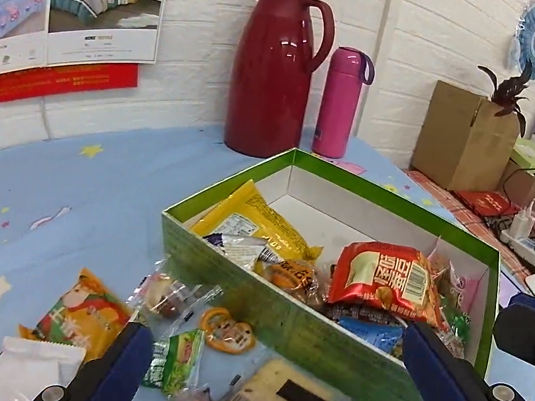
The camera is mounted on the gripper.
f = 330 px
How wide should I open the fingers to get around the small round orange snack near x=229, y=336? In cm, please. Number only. 2.7
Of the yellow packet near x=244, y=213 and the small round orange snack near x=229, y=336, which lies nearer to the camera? small round orange snack
